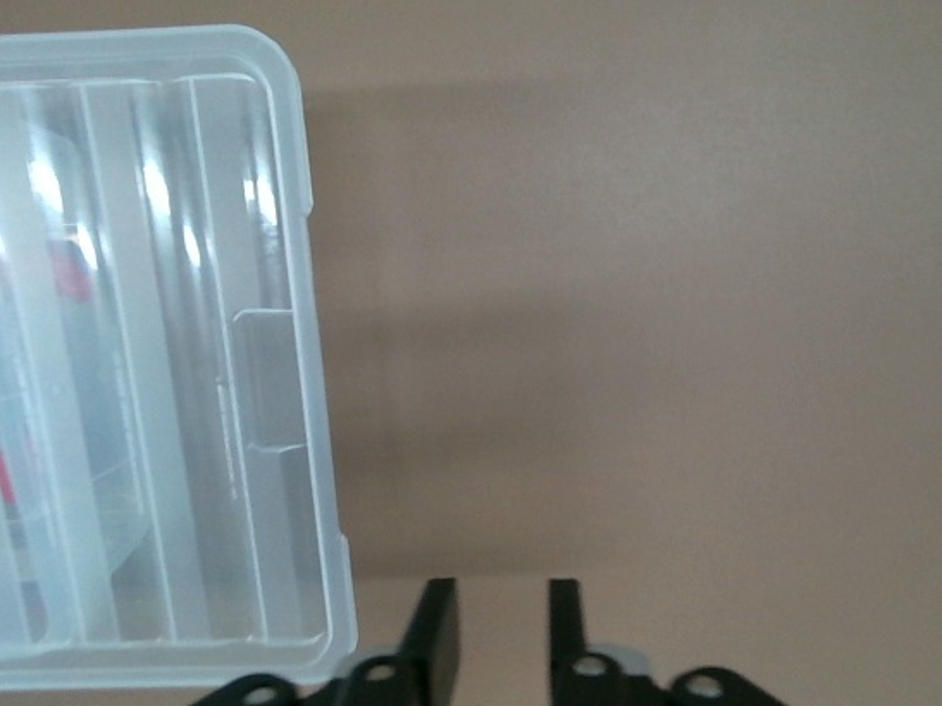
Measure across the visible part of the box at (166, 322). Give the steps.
Real span ≈ 40.6 cm
Edge pixels: (160, 29), (174, 683)
Span in the image = √((174 − 160)² + (683 − 29)²) = 654 px
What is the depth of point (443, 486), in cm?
59.0
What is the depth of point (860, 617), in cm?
60.4
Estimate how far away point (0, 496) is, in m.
0.466
